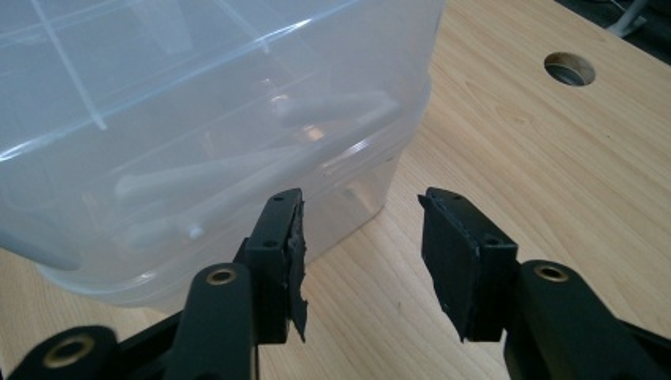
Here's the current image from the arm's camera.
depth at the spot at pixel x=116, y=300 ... 132 millimeters
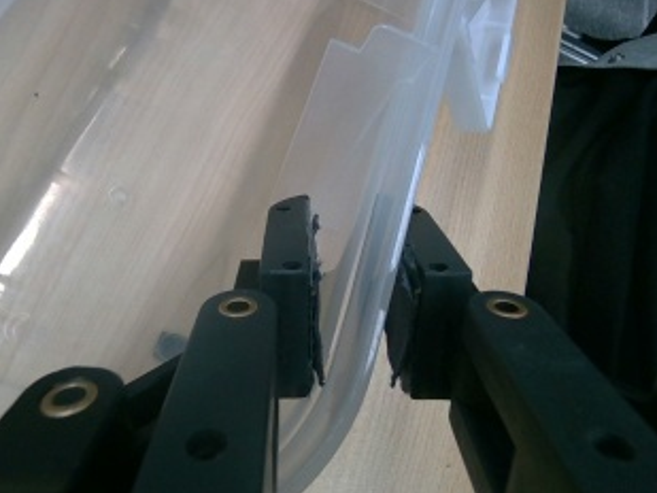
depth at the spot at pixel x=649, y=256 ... 223 millimeters
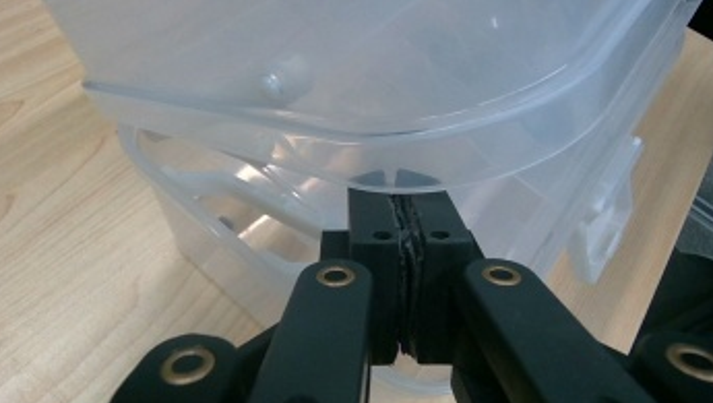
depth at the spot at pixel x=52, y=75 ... 323 millimeters
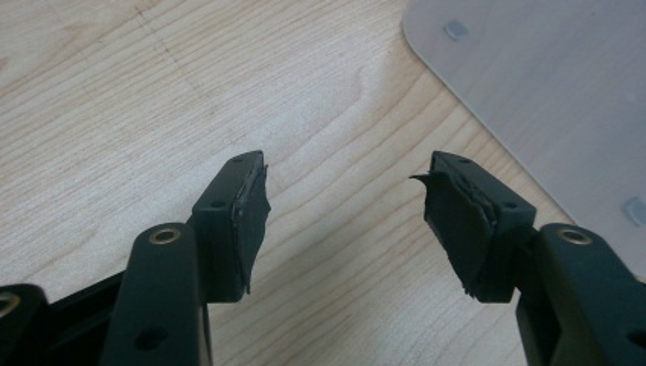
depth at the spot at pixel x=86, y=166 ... 137 millimeters
